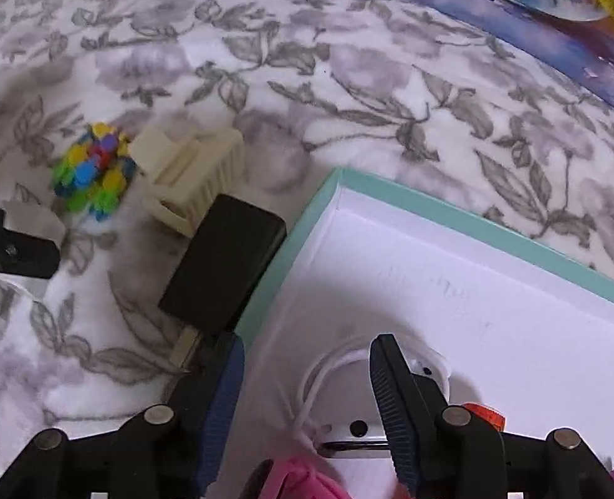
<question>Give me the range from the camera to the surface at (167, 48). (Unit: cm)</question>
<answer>24.1 cm</answer>
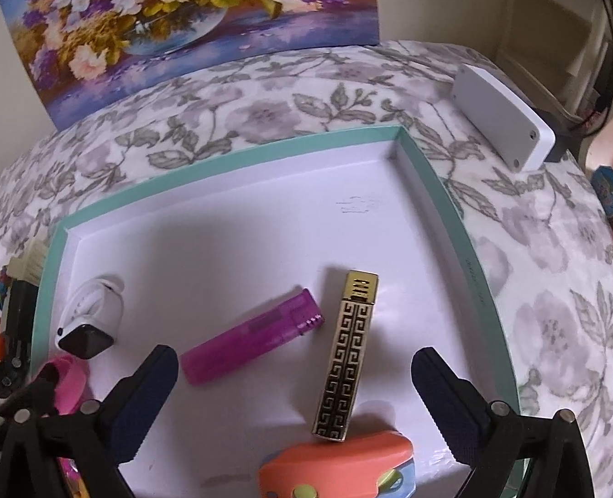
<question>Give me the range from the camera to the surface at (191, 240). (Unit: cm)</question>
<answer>17.7 cm</answer>
